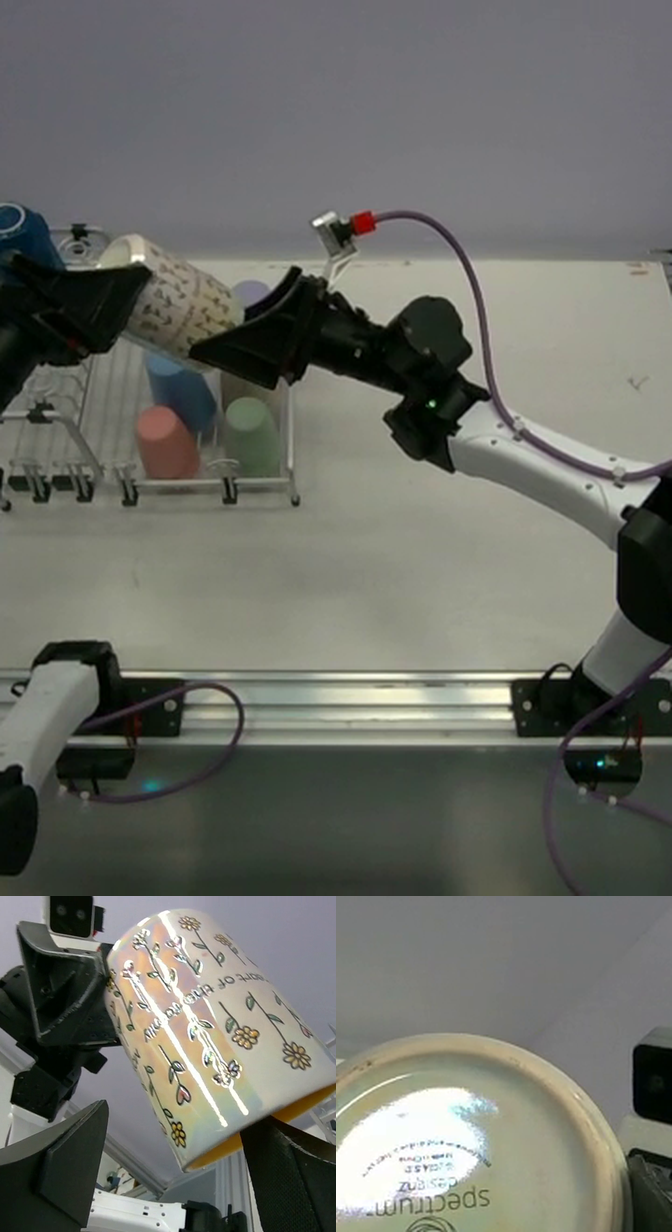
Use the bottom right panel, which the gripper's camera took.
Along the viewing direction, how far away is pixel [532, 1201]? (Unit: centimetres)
about 13.2 cm

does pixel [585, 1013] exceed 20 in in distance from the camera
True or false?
true

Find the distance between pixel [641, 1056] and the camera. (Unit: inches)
about 11.9 in

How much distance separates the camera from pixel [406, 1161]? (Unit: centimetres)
about 13.3 cm

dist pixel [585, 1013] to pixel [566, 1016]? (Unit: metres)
about 0.040 m

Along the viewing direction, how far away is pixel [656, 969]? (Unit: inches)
about 39.9 in

